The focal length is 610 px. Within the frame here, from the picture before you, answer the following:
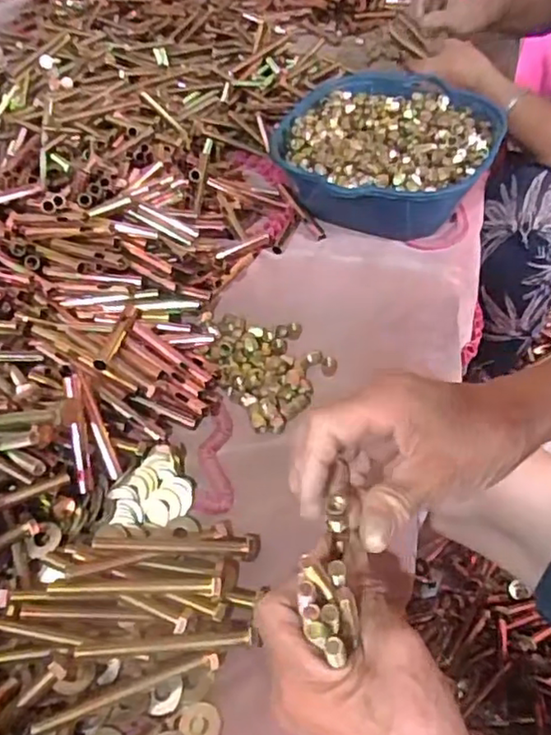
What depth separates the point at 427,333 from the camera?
0.546 metres

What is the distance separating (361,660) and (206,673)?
0.116 m

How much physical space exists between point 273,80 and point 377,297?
396 millimetres

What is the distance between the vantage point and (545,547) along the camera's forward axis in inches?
21.73

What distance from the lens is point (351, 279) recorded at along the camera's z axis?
0.594 metres

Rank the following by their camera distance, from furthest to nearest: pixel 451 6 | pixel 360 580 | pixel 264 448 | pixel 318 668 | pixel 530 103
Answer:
pixel 451 6
pixel 530 103
pixel 264 448
pixel 360 580
pixel 318 668

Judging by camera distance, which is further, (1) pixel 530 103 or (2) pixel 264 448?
(1) pixel 530 103

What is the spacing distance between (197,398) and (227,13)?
0.813m

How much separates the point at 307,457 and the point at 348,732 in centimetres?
13.2

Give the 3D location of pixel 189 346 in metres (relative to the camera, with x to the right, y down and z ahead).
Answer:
(-0.073, -0.018, 0.525)

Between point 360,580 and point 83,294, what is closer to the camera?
point 360,580

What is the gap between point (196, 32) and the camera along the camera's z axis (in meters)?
0.941

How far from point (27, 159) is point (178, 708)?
0.612 m

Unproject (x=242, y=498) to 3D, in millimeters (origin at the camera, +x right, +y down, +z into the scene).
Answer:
(-24, 95, 450)

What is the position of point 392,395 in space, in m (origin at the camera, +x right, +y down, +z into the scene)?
(0.062, 0.015, 0.324)

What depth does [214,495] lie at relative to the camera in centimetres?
45.2

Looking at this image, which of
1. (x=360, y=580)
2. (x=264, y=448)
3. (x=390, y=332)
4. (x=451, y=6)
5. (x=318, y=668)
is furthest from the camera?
(x=451, y=6)

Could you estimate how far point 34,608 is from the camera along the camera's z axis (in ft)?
1.250

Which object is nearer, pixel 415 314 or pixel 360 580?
pixel 360 580

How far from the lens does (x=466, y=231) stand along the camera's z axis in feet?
2.096

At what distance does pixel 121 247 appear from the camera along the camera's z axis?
1.828 ft

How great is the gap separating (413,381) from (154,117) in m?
0.563

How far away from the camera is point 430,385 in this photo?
32.8cm
